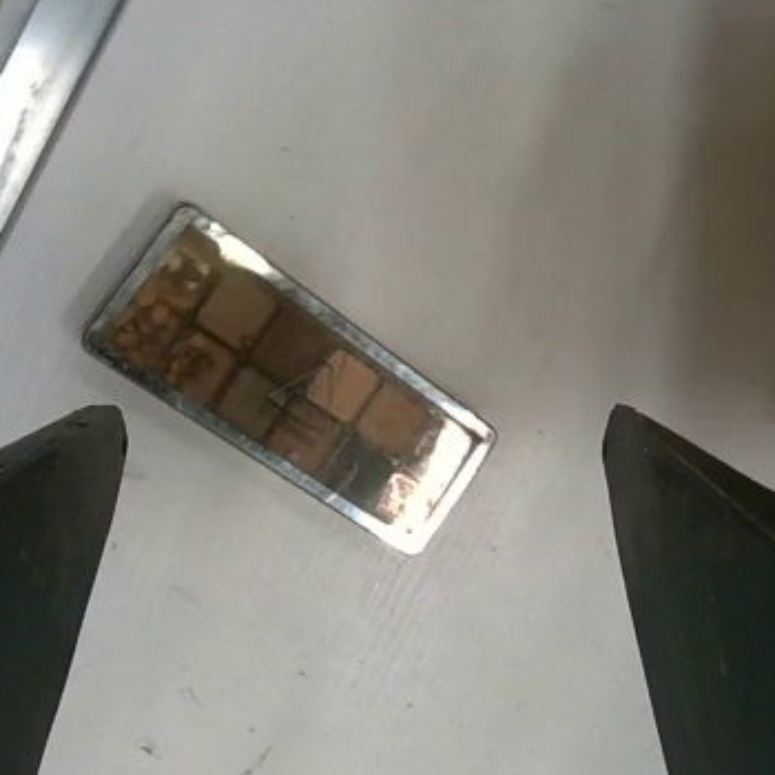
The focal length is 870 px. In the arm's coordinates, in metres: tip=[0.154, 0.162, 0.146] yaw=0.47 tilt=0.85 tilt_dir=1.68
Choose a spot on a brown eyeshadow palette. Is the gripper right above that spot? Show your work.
Brown eyeshadow palette: at (207, 322)
Where the gripper would land: (224, 348)
Error right in the image ≈ -0.005 m
Error up in the image ≈ 0.007 m
Image right, in the arm's axes = (cos(yaw), sin(yaw)) = (cos(0.47), sin(0.47)) = (0.892, 0.453)
Image up, in the arm's axes = (-sin(yaw), cos(yaw)) = (-0.453, 0.892)
Move = error right · image right + error up · image up = -0.005 · (0.892, 0.453) + 0.007 · (-0.453, 0.892) = (-0.008, 0.004) m
Goal = tip + move = (0.154, 0.162) + (-0.008, 0.004) = (0.146, 0.166) m
Length of the move = √((-0.008)² + 0.004²) = 0.009 m
Lined up (within 0.02 m)? 0.009 < 0.02, so yes
